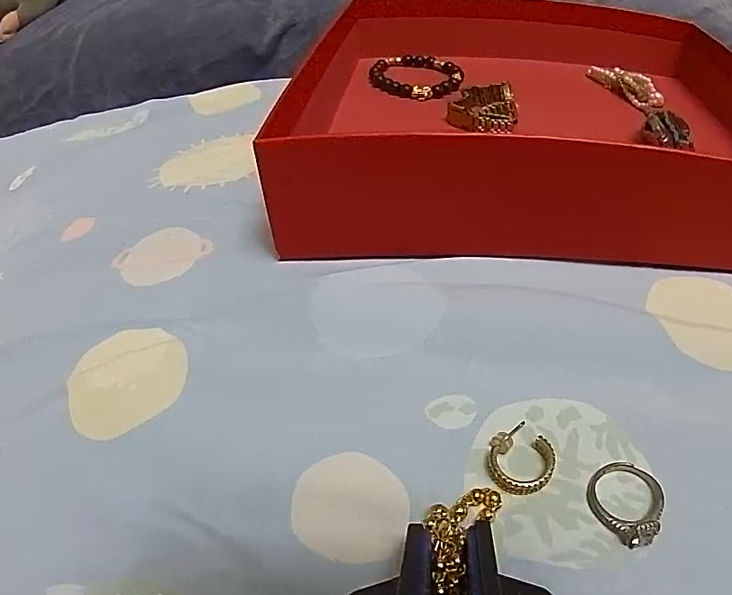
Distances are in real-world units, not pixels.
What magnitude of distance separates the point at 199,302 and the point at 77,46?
0.79m

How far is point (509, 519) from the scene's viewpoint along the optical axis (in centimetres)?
12.4

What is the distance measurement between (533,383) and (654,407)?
0.04m

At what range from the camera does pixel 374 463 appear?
139 mm

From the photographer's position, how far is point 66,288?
0.689 ft

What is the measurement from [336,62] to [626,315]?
216 millimetres

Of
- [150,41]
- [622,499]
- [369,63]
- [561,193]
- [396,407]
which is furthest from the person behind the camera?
[150,41]

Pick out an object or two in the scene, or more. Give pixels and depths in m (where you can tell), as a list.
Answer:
- gold chain (448,579)
- tablecloth (179,483): 0.139 m

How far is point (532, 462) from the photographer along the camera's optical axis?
0.442 feet

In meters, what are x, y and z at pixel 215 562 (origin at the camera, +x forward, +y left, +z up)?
(0.122, 0.039, -0.062)

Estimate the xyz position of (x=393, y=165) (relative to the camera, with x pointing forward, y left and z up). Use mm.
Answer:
(175, -8, 42)

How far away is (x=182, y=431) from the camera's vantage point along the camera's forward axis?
0.500 feet

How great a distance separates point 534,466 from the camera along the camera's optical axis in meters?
0.13

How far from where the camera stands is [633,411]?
0.14 metres

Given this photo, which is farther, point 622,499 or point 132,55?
point 132,55

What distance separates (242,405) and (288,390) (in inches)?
0.55

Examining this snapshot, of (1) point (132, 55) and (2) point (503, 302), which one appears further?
(1) point (132, 55)

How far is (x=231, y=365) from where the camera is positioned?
6.65 inches
